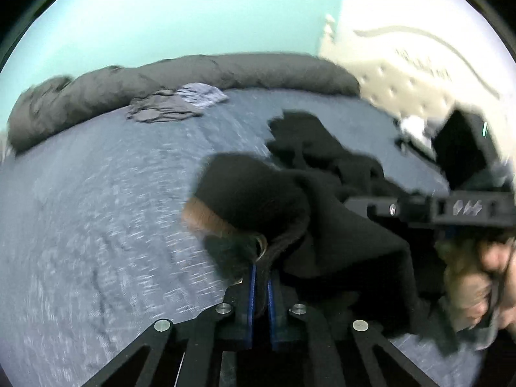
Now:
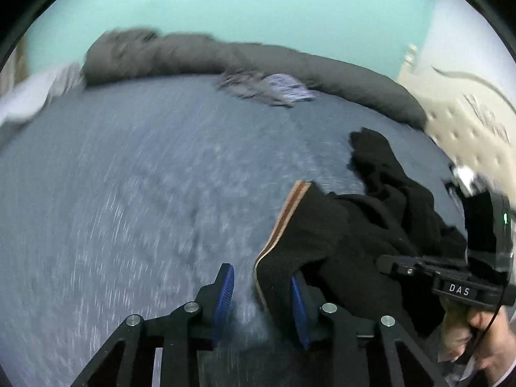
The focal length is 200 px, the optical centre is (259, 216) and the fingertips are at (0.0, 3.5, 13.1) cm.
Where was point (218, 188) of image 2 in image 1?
[114, 238]
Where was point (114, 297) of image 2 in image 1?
[58, 374]
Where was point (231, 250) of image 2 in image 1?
[136, 306]
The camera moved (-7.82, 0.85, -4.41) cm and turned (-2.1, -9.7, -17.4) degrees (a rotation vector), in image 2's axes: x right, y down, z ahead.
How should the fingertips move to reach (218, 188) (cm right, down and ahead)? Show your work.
Same point in image 1: (114, 238)
Lens distortion: too large to triangulate
Depth ≈ 25.3 cm
Right of the camera = (x - centre x) * depth / focal length = (218 - 259) * 25.3 / 200 = -5.2 cm
Down from the camera = (y - centre y) * depth / focal length = (188 - 216) * 25.3 / 200 = -3.5 cm
From the fingertips = (right, down, depth) - fingertips = (-5.2, -3.5, 25.3) - (0.0, 3.5, 13.1) = (-5.2, -7.0, 12.2) cm
Between the fingers? no
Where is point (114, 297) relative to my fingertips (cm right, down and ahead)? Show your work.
Same point in image 1: (58, 374)
Lens distortion: too large to triangulate
Depth ≈ 14.2 cm
Right of the camera ≈ -13.9 cm
Down from the camera ≈ 7.8 cm
From the fingertips = (right, down, depth) - fingertips = (-13.9, 7.8, 14.2) - (0.0, 3.5, 13.1) = (-13.9, 4.3, 1.1) cm
Between the fingers? no
